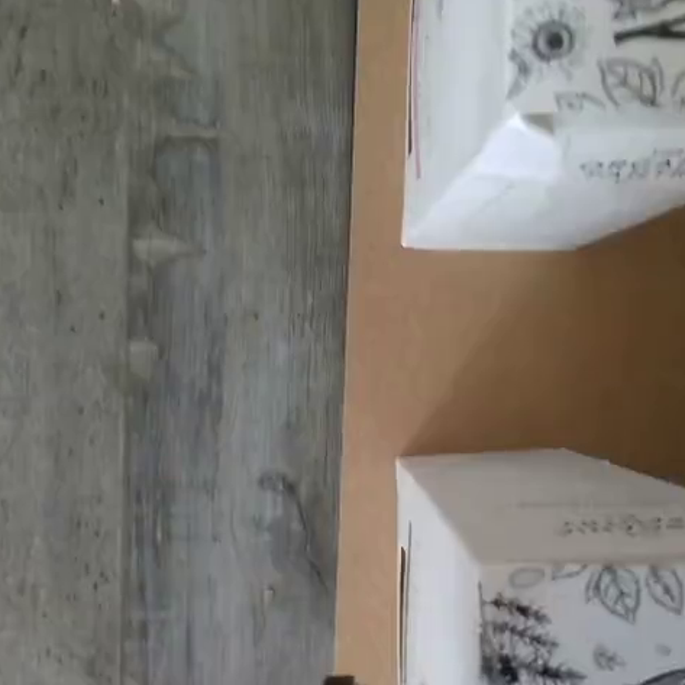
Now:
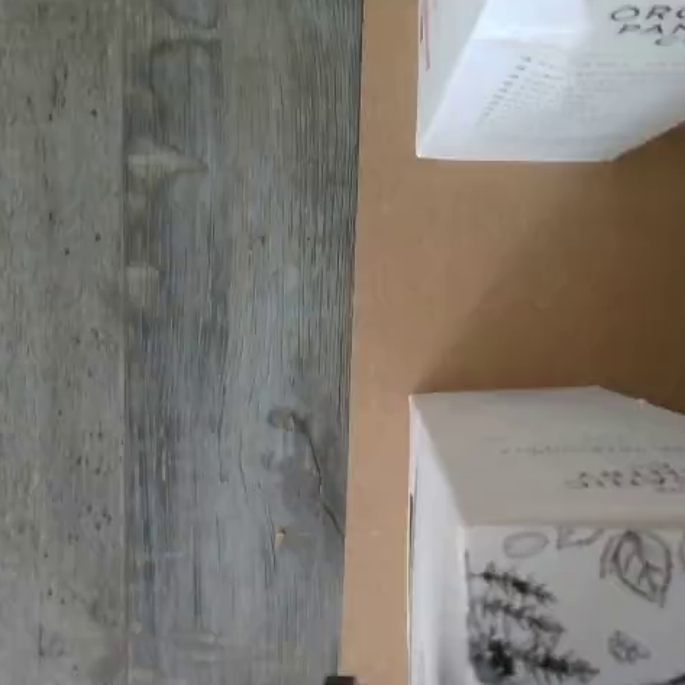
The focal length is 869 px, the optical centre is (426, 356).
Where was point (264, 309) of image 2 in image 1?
[256, 379]
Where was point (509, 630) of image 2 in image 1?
[514, 646]
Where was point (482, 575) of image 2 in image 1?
[493, 602]
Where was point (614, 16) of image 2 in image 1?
[583, 167]
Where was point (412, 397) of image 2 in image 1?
[398, 460]
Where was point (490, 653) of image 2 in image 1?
[500, 665]
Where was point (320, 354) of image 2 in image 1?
[308, 420]
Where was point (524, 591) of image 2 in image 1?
[526, 614]
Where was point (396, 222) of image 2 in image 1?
[383, 303]
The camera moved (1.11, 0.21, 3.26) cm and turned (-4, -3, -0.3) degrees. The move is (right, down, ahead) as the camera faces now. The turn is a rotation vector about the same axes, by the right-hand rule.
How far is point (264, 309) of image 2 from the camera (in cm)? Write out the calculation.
Match in image 1: (256, 379)
Lens distortion: small
Without the rotation = (256, 379) rotated by (4, 3, 0.3) degrees = (303, 318)
Shift in x = 303 - 264 = 39 px
Pixels from centre = 303 - 426 = -123 px
Depth = (focal length * move right - pixels from centre * move ahead) / shift = (869 * 1.11 - (-123) * 3.26) / 39 = (964.59 - (-400.98)) / 39 = 1365.57 / 39 = 35.0 cm
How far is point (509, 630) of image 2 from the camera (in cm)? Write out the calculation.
Match in image 1: (514, 646)
Lens distortion: small
Without the rotation = (514, 646) rotated by (4, 3, 0.3) degrees = (557, 582)
Shift in x = 557 - 509 = 48 px
Pixels from centre = 557 - 426 = 131 px
Depth = (focal length * move right - pixels from centre * move ahead) / shift = (869 * 1.11 - 131 * 3.26) / 48 = (964.59 - 427.06) / 48 = 537.53 / 48 = 11.2 cm
